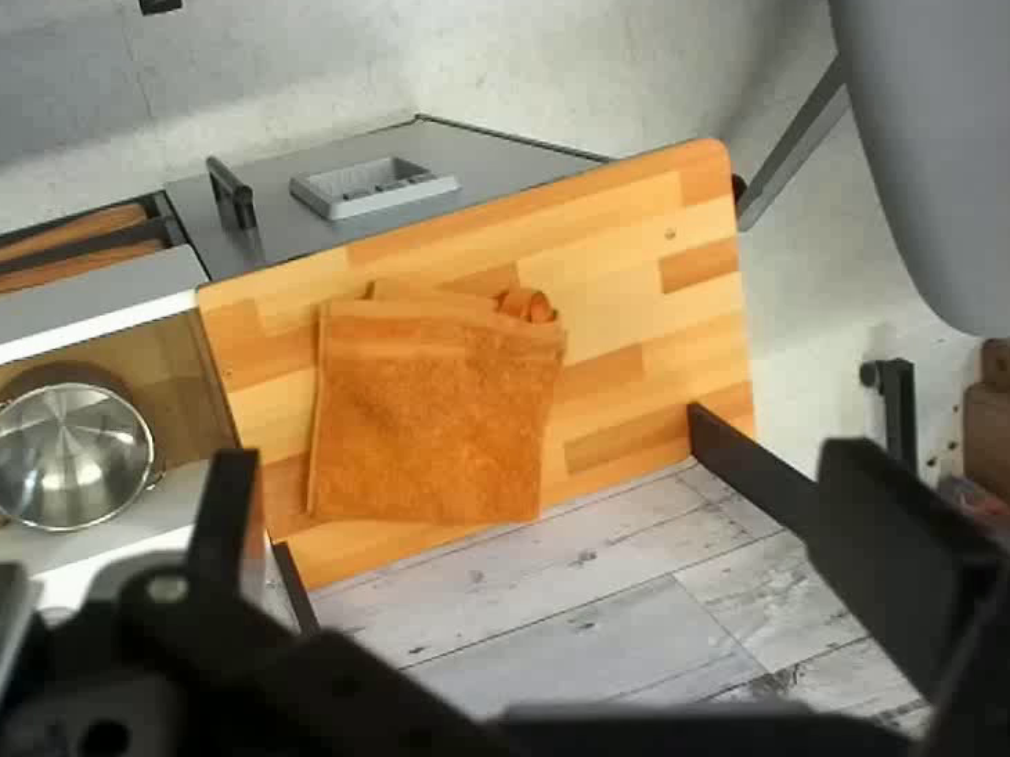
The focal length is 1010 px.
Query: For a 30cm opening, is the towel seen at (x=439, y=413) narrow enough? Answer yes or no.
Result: Yes
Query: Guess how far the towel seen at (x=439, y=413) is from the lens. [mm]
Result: 730mm
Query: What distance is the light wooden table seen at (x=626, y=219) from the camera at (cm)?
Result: 73.2cm
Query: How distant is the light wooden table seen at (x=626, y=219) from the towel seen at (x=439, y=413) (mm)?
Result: 194mm
